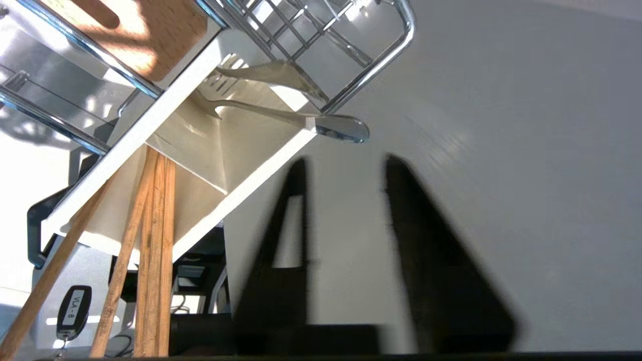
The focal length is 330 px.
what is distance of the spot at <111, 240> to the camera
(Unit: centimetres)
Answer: 20.7 cm
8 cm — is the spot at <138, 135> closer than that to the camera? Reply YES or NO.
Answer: NO
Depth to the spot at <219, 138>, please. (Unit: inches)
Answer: 9.6 in
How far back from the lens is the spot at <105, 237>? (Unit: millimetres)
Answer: 205 mm
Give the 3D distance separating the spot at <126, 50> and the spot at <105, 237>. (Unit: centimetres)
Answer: 11.8 cm
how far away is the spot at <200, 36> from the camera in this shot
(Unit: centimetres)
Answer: 15.6 cm
